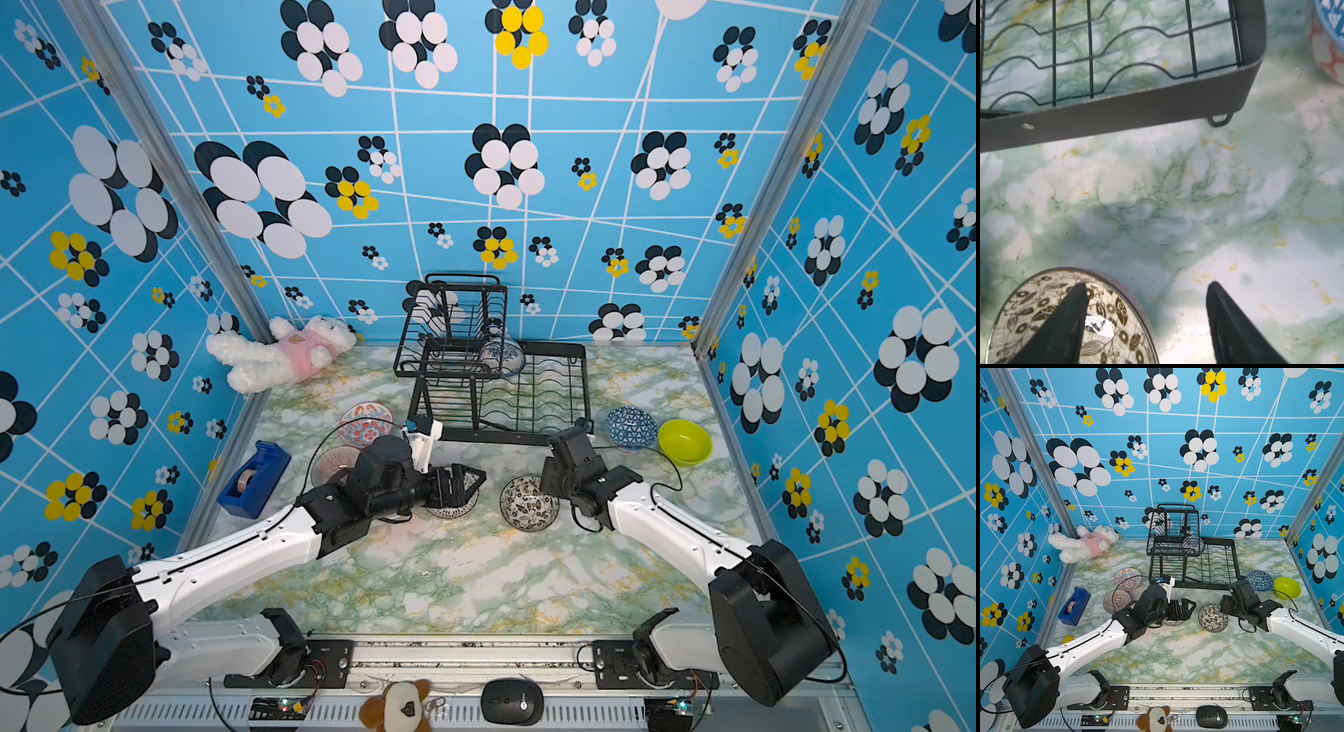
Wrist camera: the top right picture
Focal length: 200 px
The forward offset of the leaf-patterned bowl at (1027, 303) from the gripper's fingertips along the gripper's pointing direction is 3.0 cm.
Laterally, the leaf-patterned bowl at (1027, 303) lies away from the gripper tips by 8.2 cm left.
